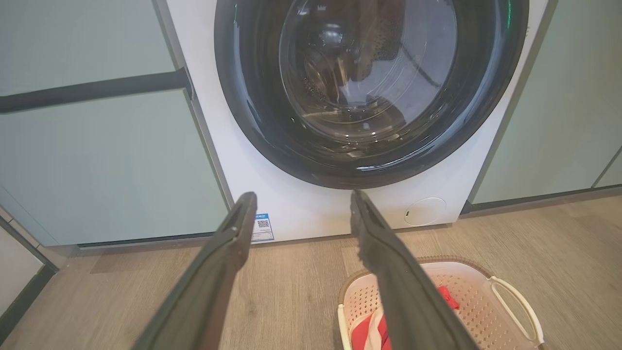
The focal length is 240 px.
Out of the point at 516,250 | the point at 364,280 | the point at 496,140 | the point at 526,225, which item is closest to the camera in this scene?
the point at 364,280

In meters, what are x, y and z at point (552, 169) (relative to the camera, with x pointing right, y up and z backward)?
(0.657, -0.005, -0.619)

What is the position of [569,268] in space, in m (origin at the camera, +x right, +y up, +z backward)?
(0.670, -0.259, -0.574)

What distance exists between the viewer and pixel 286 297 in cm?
57.6

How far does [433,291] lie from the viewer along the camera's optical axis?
0.060m

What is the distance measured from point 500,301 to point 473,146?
30.9cm

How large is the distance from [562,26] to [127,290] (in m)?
1.146

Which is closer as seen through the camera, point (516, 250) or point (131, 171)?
point (131, 171)

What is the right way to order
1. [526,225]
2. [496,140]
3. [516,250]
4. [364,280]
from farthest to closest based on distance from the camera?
[526,225] > [516,250] > [496,140] > [364,280]

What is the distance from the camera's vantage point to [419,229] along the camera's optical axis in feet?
2.333

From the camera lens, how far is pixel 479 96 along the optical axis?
1.366 ft

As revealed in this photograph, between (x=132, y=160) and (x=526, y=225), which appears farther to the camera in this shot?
(x=526, y=225)

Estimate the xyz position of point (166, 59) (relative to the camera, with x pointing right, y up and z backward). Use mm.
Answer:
(-232, 176, -380)

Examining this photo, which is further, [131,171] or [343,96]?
[131,171]

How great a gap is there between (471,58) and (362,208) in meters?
0.433

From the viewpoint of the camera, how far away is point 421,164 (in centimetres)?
49.1

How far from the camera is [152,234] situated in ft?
2.082

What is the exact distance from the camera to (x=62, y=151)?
46.4 cm

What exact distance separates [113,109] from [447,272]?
69.6cm

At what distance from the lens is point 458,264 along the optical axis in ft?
1.478

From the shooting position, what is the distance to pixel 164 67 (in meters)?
0.387

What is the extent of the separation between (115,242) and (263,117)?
618mm

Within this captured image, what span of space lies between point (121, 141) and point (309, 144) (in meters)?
0.370
